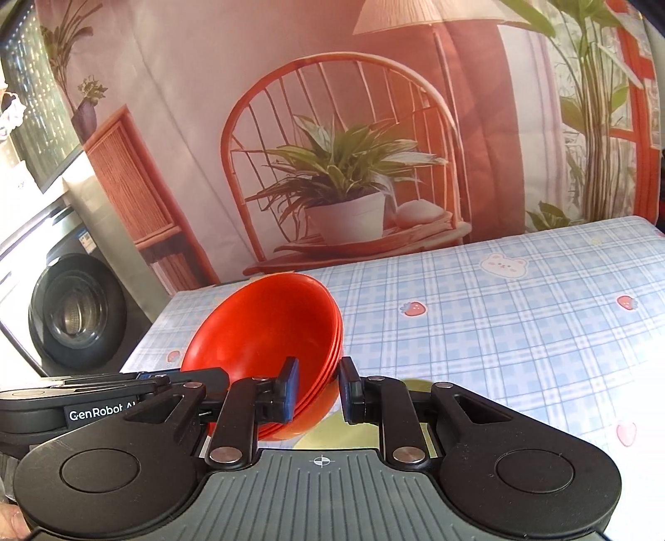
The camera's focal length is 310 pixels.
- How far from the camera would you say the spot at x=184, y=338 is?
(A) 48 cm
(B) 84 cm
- (A)
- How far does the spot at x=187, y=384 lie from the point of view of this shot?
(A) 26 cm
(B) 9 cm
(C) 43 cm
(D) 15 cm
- (B)
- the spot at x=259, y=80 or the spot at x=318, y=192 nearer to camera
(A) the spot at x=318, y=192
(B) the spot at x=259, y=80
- (B)
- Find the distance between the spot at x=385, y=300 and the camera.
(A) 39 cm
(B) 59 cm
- (A)
